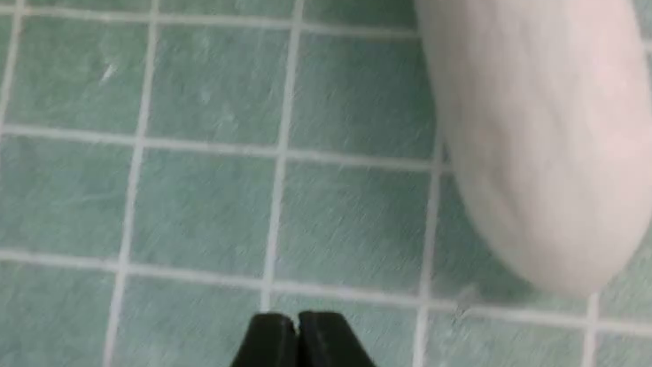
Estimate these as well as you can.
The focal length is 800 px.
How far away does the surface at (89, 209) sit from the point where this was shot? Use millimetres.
257
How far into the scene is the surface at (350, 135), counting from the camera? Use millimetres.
253
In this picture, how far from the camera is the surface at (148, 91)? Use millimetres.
260
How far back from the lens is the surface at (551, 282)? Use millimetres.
222
